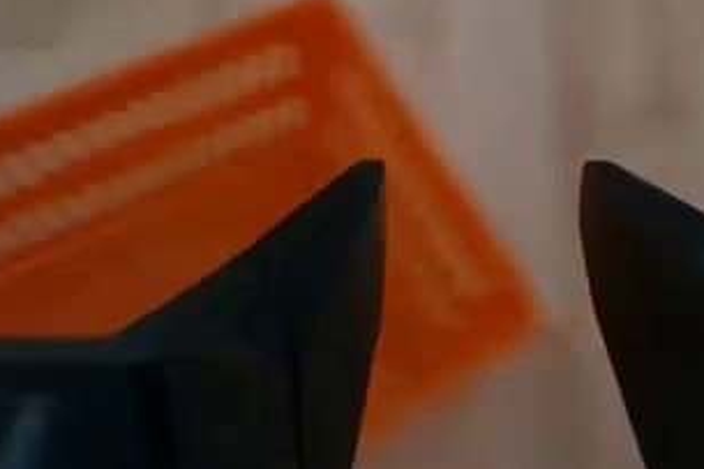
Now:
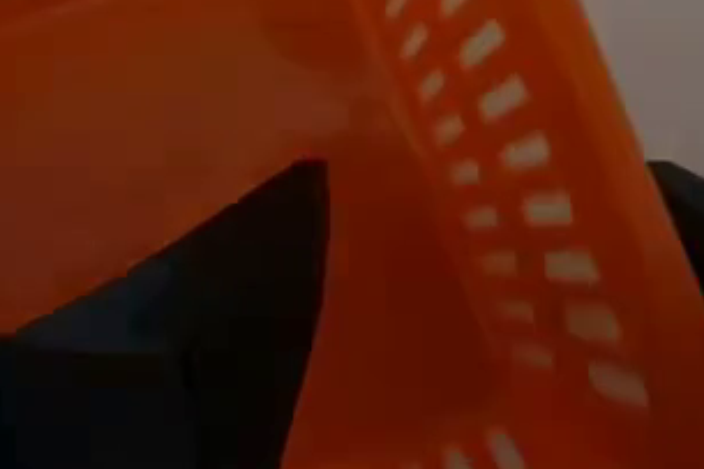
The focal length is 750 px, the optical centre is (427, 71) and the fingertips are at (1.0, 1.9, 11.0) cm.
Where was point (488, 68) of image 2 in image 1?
[412, 196]
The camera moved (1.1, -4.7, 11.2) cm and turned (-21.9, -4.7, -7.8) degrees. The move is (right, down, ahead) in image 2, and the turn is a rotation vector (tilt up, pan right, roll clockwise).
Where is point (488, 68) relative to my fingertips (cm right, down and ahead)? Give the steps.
Match in image 1: (412, 196)
Lens distortion: small
With the camera's turn undone = (412, 196) rotated by (21.9, 4.7, 7.8) degrees = (477, -93)
Disparity in y = -93 - 68 = -161 px
Pixels from centre = -93 - 71 = -164 px
Depth = (focal length * move down - pixels from centre * move ahead) / disparity = (750 * (-4.7) - (-164) * 11.2) / (-161) = (-3525 - (-1836.8)) / (-161) = -1688.2 / (-161) = 10.5 cm
Right of the camera = (x - centre x) * depth / focal length = (488 - 427) * 10.5 / 750 = 0.9 cm
Down from the camera = (y - centre y) * depth / focal length = (68 - 71) * 10.5 / 750 = 0.0 cm
From the fingertips = (right, down, depth) - fingertips = (0.9, 0.0, 10.5) - (1.0, 1.9, 11.0) = (-0.1, -1.9, -0.5) cm
Is that point where the fingertips would close? no
